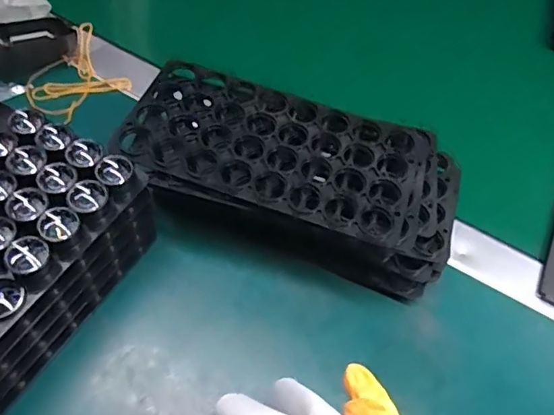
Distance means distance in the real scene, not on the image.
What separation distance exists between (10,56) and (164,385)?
0.326 meters

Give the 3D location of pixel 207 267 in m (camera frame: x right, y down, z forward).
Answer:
(-0.050, 0.043, 0.385)

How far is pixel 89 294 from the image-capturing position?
0.342 m

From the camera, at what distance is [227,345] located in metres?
0.356

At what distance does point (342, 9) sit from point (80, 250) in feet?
2.085

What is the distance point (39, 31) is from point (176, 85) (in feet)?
0.613

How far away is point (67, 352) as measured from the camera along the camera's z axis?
344 millimetres

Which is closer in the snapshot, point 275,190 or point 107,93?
point 275,190

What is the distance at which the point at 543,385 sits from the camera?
0.351 metres

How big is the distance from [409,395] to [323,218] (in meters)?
0.130

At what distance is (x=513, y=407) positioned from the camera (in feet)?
1.123

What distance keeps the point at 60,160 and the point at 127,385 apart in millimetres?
146

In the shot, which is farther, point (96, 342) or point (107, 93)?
point (107, 93)

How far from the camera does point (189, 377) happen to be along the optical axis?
343 mm

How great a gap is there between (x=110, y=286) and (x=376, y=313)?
18.5 centimetres

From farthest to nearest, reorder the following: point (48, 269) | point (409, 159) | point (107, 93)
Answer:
1. point (107, 93)
2. point (409, 159)
3. point (48, 269)

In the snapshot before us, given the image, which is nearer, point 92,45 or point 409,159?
point 409,159

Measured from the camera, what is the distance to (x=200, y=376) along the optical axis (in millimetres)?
344

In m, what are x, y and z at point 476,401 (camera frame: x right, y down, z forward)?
(0.129, 0.126, 0.344)

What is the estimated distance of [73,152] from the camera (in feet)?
1.065

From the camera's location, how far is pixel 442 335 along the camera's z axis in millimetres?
368

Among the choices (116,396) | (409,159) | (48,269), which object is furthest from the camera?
(409,159)

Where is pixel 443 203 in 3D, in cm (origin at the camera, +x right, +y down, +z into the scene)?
(12.0, -0.3, 38.4)
